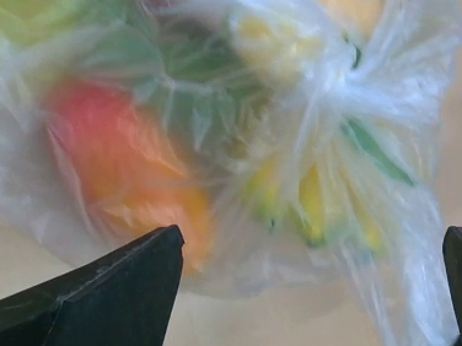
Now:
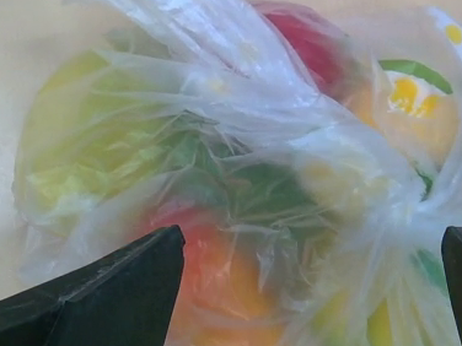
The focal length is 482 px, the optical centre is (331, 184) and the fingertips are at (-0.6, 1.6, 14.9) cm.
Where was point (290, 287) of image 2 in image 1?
[227, 145]
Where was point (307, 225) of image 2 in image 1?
[244, 83]
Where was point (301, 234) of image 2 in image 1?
[238, 93]
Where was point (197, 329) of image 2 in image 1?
[128, 189]
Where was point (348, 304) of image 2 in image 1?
[282, 167]
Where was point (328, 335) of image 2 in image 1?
[262, 199]
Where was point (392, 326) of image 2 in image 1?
[322, 189]
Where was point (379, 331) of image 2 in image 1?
[310, 194]
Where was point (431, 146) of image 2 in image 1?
[360, 20]
